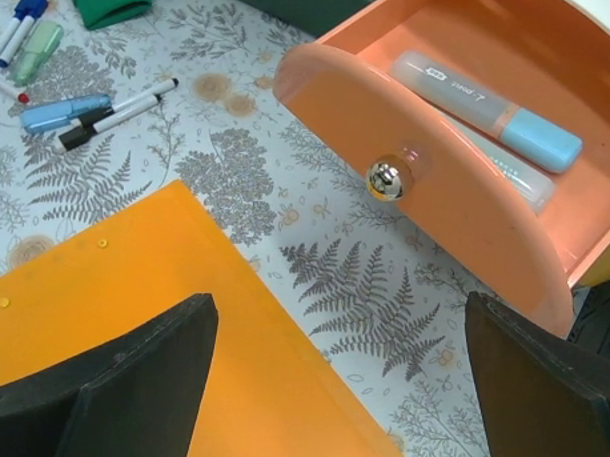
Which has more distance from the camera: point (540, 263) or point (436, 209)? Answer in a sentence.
The farther one is point (436, 209).
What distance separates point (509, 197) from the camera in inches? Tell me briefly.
Estimated at 8 inches.
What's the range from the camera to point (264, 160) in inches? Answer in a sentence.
Point (264, 160) sits about 20 inches away.
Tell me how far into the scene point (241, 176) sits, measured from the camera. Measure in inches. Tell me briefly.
About 20 inches from the camera.
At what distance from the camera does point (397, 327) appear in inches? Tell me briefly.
Estimated at 17 inches.
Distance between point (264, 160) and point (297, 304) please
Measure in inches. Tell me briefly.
Roughly 6 inches in a straight line.
